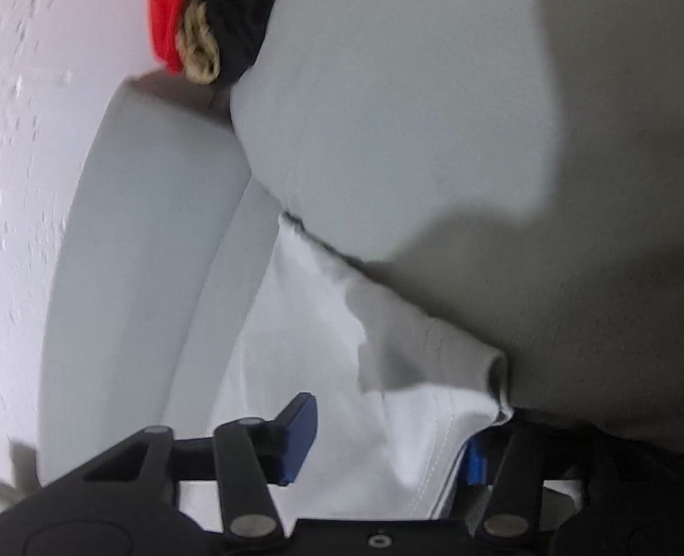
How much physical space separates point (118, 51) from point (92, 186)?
0.215 m

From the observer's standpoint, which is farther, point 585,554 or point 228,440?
point 228,440

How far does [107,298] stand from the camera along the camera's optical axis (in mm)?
540

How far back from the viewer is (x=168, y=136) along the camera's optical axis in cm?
48.3

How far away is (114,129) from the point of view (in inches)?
18.33

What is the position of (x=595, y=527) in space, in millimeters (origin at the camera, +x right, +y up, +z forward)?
(37, -37, 48)

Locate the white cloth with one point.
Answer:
(432, 451)

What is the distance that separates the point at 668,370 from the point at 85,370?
0.689 meters

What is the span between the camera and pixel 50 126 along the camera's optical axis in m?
0.525

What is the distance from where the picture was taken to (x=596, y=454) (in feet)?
0.241

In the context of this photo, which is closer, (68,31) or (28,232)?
(68,31)

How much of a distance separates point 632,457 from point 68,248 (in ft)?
1.997

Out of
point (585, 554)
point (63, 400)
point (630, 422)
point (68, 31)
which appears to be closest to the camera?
point (585, 554)

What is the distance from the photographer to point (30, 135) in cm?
51.7

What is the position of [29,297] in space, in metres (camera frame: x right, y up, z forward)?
(-0.554, -0.023, 0.622)

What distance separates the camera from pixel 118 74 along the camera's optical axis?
1.734 feet

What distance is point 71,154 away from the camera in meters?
0.557

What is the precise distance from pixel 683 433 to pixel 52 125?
0.742m
